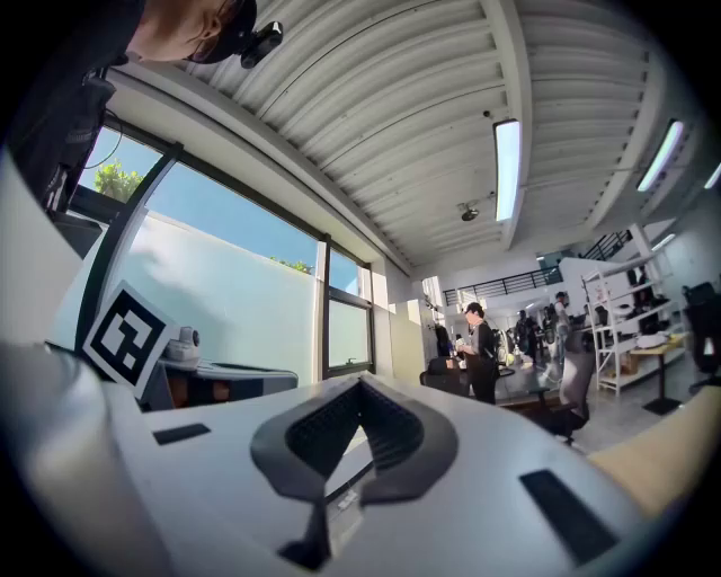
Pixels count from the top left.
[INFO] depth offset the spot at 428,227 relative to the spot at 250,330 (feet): 3.8
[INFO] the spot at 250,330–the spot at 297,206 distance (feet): 3.8
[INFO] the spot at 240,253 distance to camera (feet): 3.6
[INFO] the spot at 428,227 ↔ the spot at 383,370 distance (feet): 6.7
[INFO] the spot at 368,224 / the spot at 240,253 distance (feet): 4.8
